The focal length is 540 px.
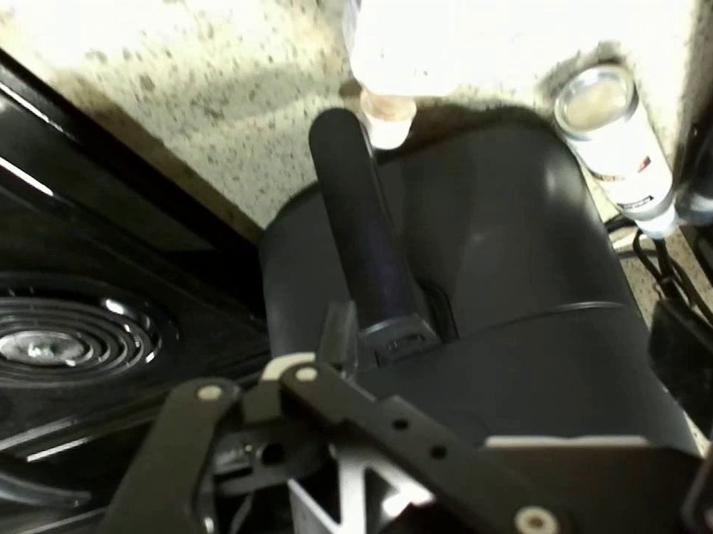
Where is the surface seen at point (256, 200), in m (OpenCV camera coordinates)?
(-0.074, -0.050, 0.420)

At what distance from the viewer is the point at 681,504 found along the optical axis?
0.077 meters

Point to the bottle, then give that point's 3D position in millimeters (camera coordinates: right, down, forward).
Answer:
(404, 51), at (22, -100, 251)

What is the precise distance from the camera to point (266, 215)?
43.6 centimetres

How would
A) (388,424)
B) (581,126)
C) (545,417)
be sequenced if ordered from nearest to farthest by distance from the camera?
1. (388,424)
2. (545,417)
3. (581,126)

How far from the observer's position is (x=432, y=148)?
1.186 ft

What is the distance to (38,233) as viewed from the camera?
32.7 cm

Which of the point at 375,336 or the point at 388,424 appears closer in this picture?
the point at 388,424

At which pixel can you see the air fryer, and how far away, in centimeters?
(520, 245), 31.5 centimeters

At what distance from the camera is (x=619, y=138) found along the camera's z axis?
0.339m

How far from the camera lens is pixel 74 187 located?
314 millimetres

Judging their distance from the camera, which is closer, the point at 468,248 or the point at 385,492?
the point at 385,492

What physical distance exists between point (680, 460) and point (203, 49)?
0.297m

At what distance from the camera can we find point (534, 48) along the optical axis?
1.087 feet

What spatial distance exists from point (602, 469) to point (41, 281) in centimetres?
36.8

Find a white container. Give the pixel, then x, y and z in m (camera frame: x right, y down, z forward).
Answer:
(621,147), at (0.175, -0.079, 0.346)

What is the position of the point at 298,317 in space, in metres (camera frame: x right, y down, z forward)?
(-0.037, 0.034, 0.366)

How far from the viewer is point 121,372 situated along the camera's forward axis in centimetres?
49.1

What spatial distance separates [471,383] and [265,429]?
7.73 inches

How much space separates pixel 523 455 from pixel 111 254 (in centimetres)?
31.7
